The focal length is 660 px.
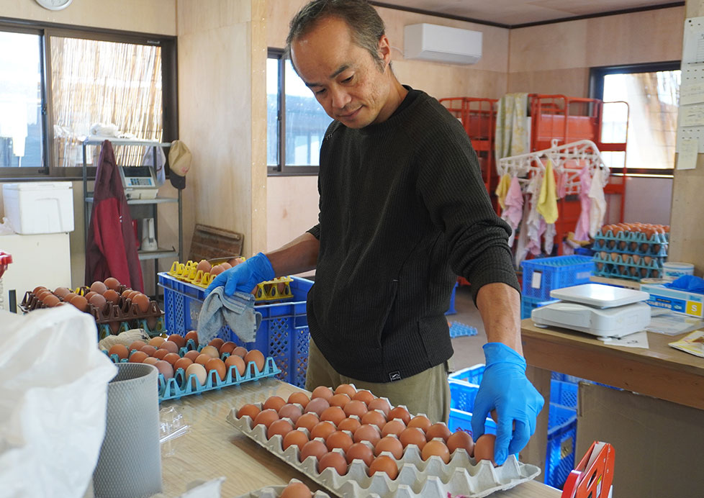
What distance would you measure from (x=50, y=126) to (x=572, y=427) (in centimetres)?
455

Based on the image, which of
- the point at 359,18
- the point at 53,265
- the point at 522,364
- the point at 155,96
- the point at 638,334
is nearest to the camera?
the point at 522,364

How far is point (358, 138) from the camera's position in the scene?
177 cm

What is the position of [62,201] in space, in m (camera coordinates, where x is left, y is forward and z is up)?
(2.06, 4.71, 0.34)

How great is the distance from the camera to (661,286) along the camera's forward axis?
285 cm

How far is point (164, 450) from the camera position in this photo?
51.2 inches

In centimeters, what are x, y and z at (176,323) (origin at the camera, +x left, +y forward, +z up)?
(67, 254, -29)

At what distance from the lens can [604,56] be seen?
732cm

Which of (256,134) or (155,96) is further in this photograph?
(155,96)

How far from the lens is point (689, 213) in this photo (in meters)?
3.04

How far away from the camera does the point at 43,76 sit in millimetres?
5285

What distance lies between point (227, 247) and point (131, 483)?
429 centimetres

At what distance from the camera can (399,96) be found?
5.50 ft

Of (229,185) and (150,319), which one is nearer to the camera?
(150,319)

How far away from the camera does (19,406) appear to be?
71 cm

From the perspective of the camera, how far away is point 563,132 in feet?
22.4

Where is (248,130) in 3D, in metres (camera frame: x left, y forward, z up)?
(0.77, 4.95, 0.89)

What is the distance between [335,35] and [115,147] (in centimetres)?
472

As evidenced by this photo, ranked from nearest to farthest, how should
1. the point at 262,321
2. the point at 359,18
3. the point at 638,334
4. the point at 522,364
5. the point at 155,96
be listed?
the point at 522,364 < the point at 359,18 < the point at 262,321 < the point at 638,334 < the point at 155,96

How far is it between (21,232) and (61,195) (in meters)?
0.37

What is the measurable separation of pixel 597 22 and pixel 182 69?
458cm

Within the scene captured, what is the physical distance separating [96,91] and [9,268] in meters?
1.84

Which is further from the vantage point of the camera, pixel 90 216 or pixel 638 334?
pixel 90 216
